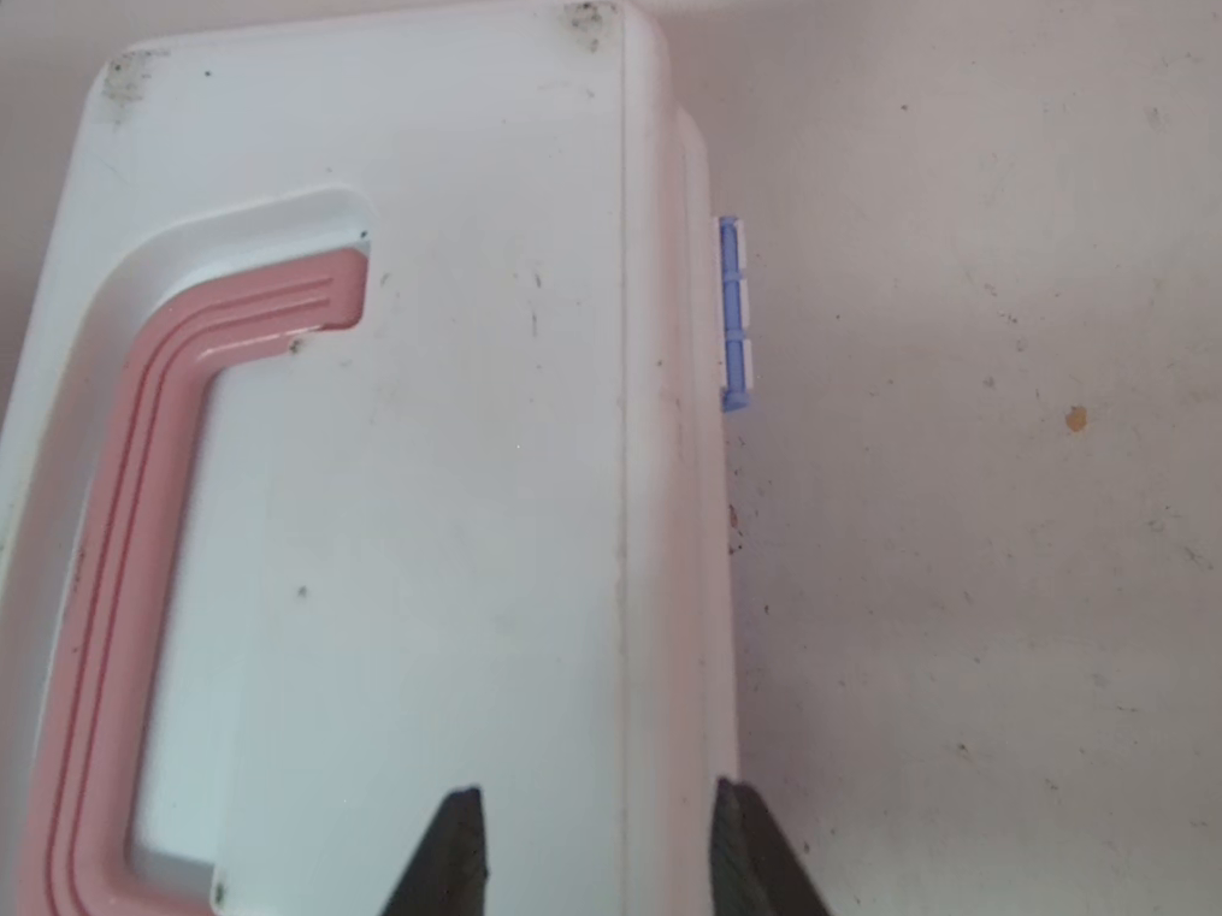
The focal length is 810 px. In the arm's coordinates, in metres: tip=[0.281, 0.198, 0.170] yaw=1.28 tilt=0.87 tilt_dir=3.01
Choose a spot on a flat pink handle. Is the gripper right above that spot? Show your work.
Flat pink handle: pixel (128, 589)
Spot straight below the gripper: (618, 802)
Gap right in the image ≈ -0.103 m
Gap up in the image ≈ 0.036 m
Image right, in the arm's axes = (cos(yaw), sin(yaw)) = (cos(1.28), sin(1.28)) = (0.287, 0.958)
Image up, in the arm's axes = (-sin(yaw), cos(yaw)) = (-0.958, 0.287)
Move = gap right · image right + gap up · image up = -0.103 · (0.287, 0.958) + 0.036 · (-0.958, 0.287) = (-0.064, -0.088) m
Goal = tip + move = (0.281, 0.198) + (-0.064, -0.088) = (0.217, 0.110) m
Distance to move = √((-0.064)² + (-0.088)²) = 0.109 m
Lined up (within 0.02 m)? 0.109 ≥ 0.02, so no
